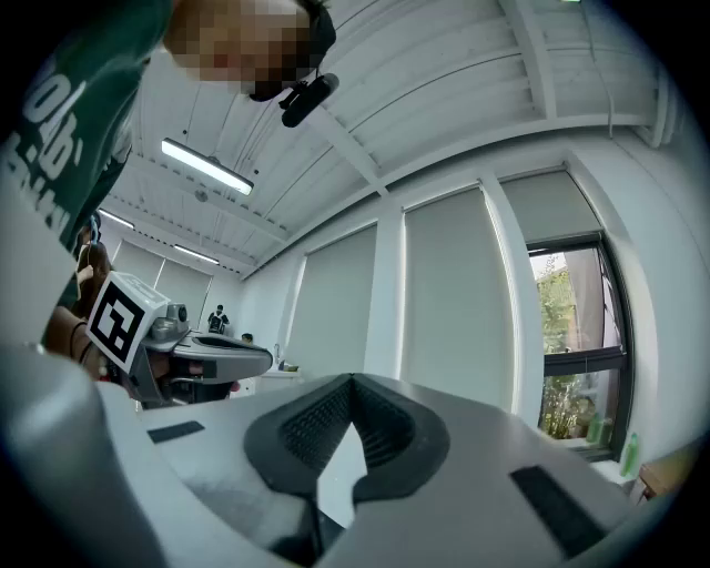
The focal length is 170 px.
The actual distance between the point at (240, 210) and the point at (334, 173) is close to 1371 mm.
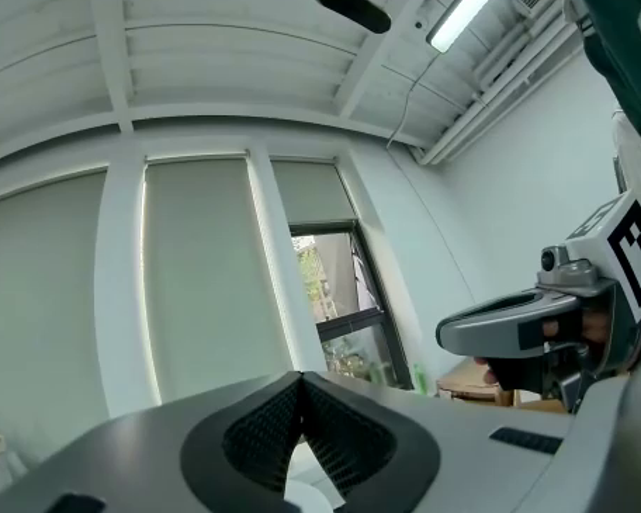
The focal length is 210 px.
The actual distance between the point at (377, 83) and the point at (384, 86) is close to 78 mm.
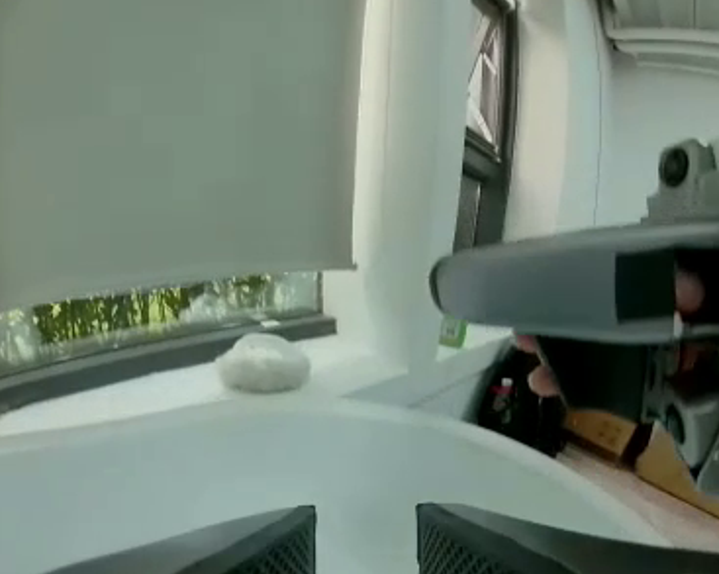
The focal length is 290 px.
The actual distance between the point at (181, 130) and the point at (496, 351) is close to 910 mm.
